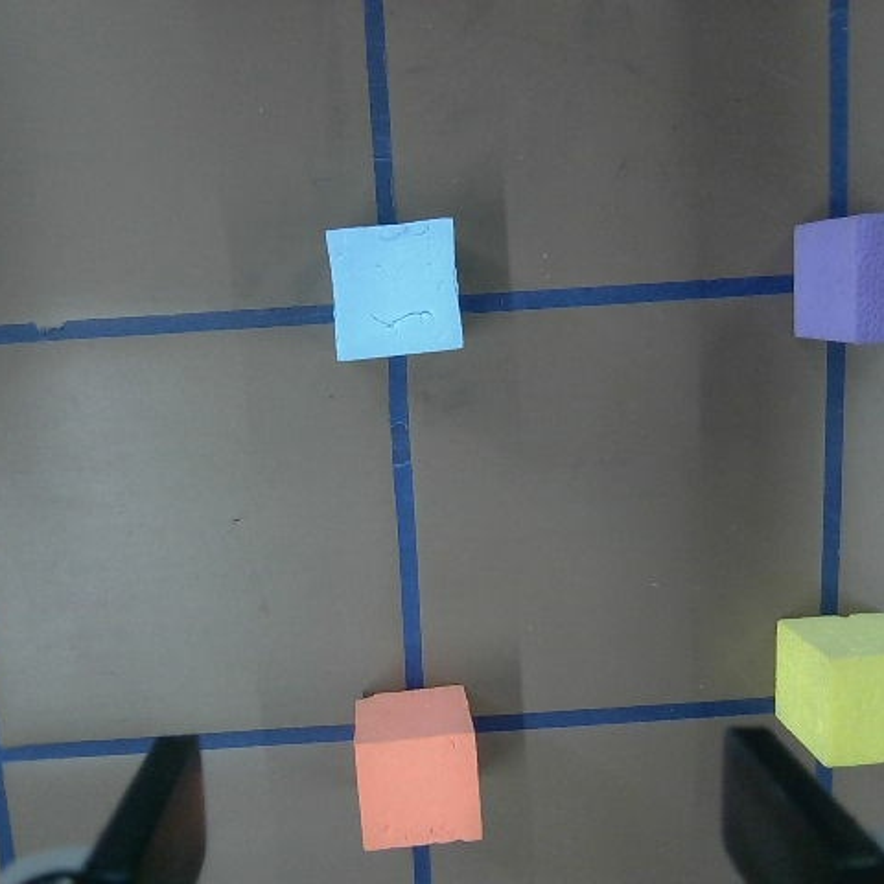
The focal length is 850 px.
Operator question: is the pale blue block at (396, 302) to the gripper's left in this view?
yep
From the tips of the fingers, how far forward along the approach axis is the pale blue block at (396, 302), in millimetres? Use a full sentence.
The fingertips would draw even with the pale blue block at (396, 302) after a forward move of 248 millimetres.
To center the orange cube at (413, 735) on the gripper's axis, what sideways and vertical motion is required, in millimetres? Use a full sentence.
To center the orange cube at (413, 735) on the tool axis, the gripper moves 3 millimetres to the left and 116 millimetres down.
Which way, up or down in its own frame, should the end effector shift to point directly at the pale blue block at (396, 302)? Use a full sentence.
In the tool frame, the vertical direction toward the pale blue block at (396, 302) is up.
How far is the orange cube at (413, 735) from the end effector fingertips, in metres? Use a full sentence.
From the end effector fingertips to the orange cube at (413, 735) it is 0.289 metres.
